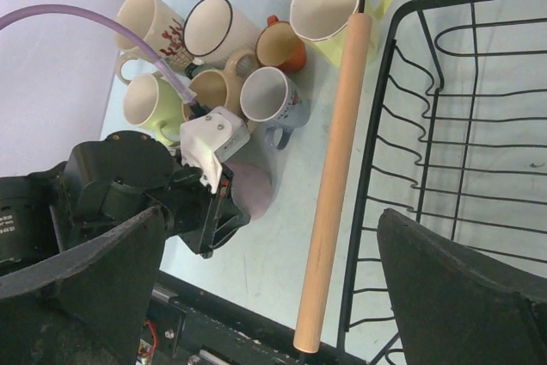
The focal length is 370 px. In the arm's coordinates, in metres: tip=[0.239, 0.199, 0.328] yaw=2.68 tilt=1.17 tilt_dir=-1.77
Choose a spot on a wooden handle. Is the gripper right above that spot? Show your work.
Wooden handle: pixel (325, 231)
Going straight down, the gripper lands at: (423, 236)
Gap right in the picture ≈ -0.029 m
Gap up in the picture ≈ -0.001 m
Picture right, in the arm's axes = (cos(yaw), sin(yaw)) = (cos(2.68), sin(2.68)) = (-0.895, 0.445)
Picture up, in the arm's axes = (-sin(yaw), cos(yaw)) = (-0.445, -0.895)
Move = gap right * picture right + gap up * picture up = -0.029 * (-0.895, 0.445) + (-0.001) * (-0.445, -0.895) = (0.026, -0.012) m
Target = tip + move = (0.239, 0.199) + (0.026, -0.012) = (0.265, 0.187) m
Length of the move = sqrt(0.026^2 + (-0.012)^2) = 0.029 m
Lined up (within 0.02 m)? 0.029 >= 0.02, so no
